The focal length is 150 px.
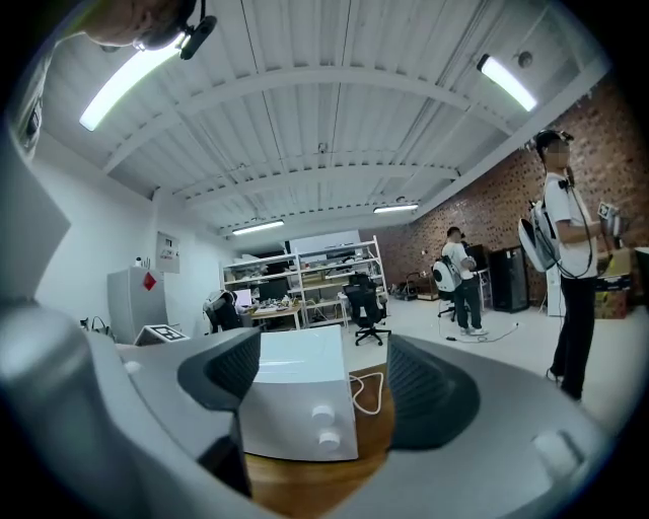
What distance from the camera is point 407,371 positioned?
0.070 meters
